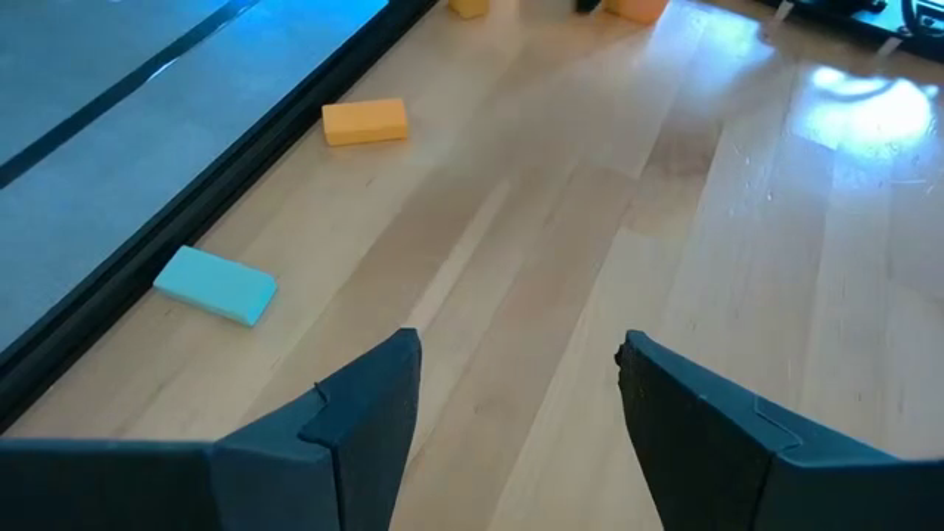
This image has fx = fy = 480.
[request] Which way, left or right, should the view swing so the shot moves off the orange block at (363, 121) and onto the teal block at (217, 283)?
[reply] left
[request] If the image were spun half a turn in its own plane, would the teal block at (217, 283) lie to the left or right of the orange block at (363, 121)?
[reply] right
